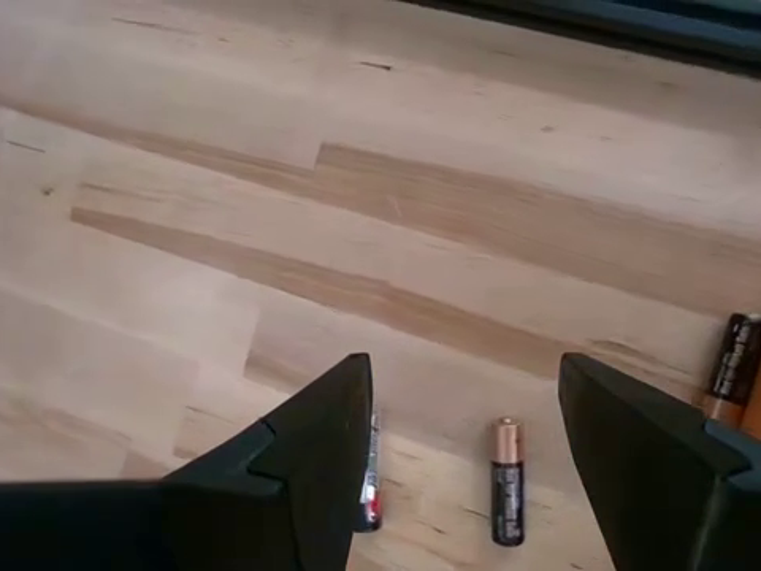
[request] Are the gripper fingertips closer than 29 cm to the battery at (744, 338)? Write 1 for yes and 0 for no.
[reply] 1
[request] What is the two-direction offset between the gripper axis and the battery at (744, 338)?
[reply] right by 11.1 cm; down by 3.2 cm
